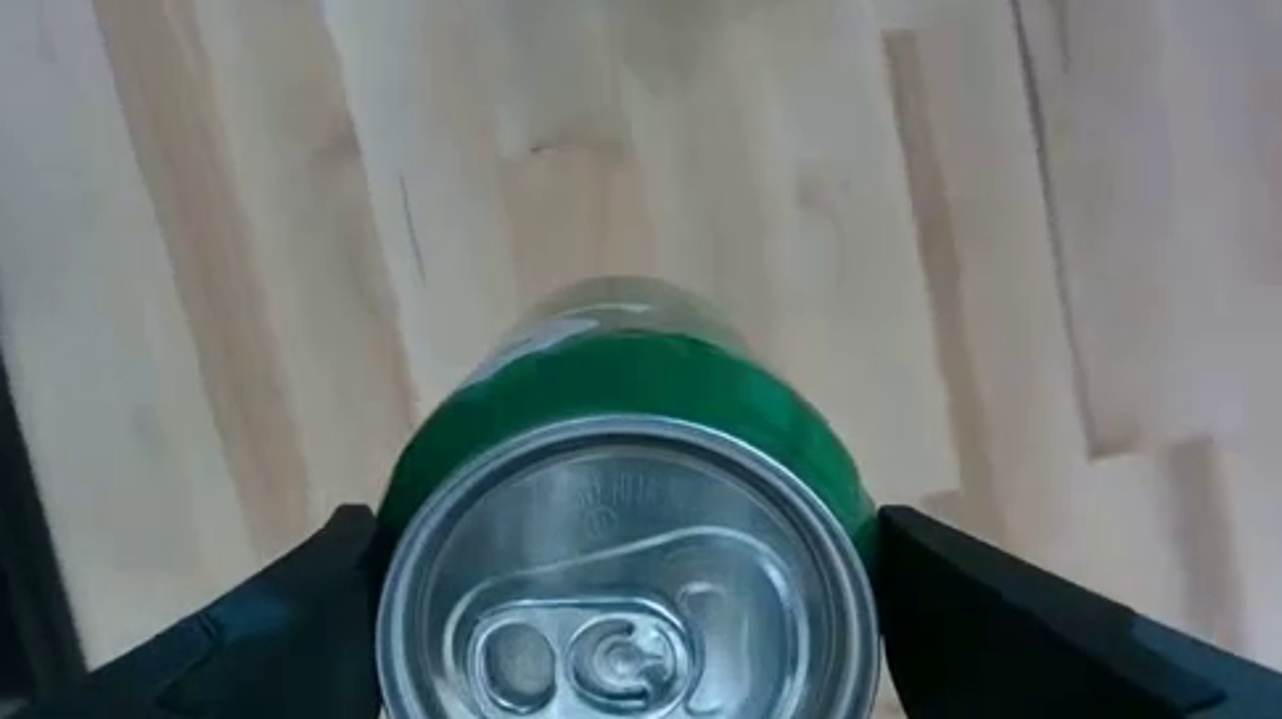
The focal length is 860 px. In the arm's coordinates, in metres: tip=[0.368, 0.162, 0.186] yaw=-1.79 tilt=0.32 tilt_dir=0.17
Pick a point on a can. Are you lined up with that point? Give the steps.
Can: pixel (627, 625)
Spot straight below the gripper: (659, 555)
Error right in the picture ≈ -0.002 m
Error up in the picture ≈ -0.003 m
Picture right, in the arm's axes = (cos(yaw), sin(yaw)) = (cos(-1.79), sin(-1.79)) = (-0.217, -0.976)
Picture up, in the arm's axes = (-sin(yaw), cos(yaw)) = (0.976, -0.217)
Move = error right · picture right + error up · picture up = -0.002 · (-0.217, -0.976) + (-0.003) · (0.976, -0.217) = (-0.002, 0.003) m
New position = tip + move = (0.368, 0.162) + (-0.002, 0.003) = (0.366, 0.165) m
Distance to move = √((-0.002)² + 0.003²) = 0.004 m
Lined up (within 0.02 m)? 0.004 < 0.02, so yes
